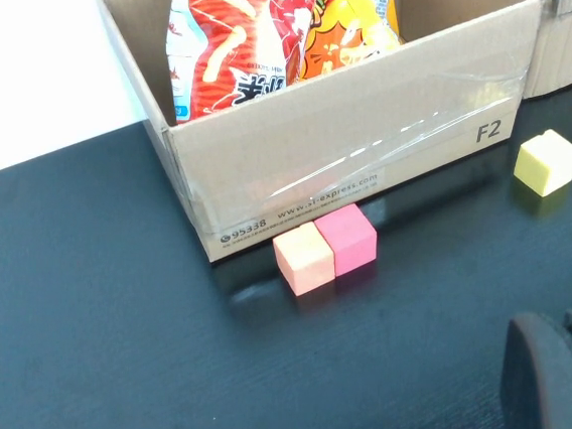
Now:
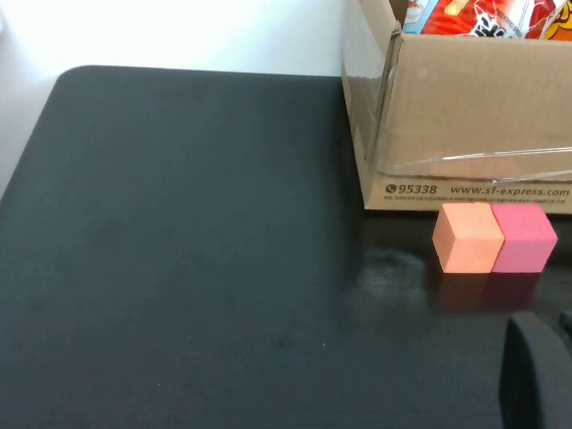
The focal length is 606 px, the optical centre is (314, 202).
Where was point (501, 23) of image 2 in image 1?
[257, 72]
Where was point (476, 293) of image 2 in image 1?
[328, 304]
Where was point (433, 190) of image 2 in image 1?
[263, 223]
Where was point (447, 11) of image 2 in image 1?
[206, 79]
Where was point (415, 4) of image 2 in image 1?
[175, 75]
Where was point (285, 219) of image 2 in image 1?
[141, 303]
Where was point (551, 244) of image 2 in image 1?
[373, 237]
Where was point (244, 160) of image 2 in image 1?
[81, 255]
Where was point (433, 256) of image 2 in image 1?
[285, 281]
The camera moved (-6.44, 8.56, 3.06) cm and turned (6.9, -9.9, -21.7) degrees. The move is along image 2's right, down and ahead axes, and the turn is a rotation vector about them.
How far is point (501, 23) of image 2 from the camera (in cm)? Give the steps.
In image 1: (257, 72)
Lens distortion: small
Without the rotation = (257, 72) rotated by (-6.9, 9.9, 21.7) degrees = (398, 153)
Shift in y = 153 − 23 = 130 px
Pixels from centre = 153 − 202 = -49 px
Depth = (focal length × move down − pixels from centre × move ahead) ÷ shift = (606 × 8.56 − (-49) × 3.06) ÷ 130 = (5187.36 − (-149.94)) ÷ 130 = 5337.3 ÷ 130 = 41.1 cm
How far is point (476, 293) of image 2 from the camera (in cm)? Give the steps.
In image 1: (328, 304)
Lens distortion: small
Without the rotation = (328, 304) rotated by (-6.9, 9.9, 21.7) degrees = (379, 399)
Shift in y = 399 − 293 = 106 px
Pixels from centre = 399 − 202 = 197 px
Depth = (focal length × move down − pixels from centre × move ahead) ÷ shift = (606 × 8.56 − 197 × 3.06) ÷ 106 = (5187.36 − 602.82) ÷ 106 = 4584.54 ÷ 106 = 43.3 cm
